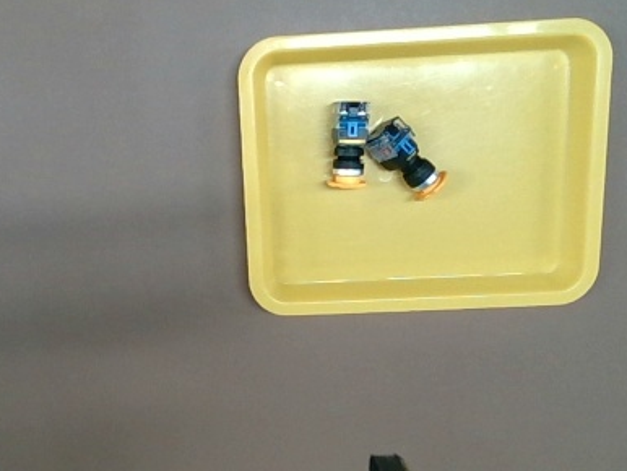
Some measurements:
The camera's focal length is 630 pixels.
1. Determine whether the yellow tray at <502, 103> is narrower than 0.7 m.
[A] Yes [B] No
[A]
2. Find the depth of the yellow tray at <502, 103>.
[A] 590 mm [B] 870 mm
[A]
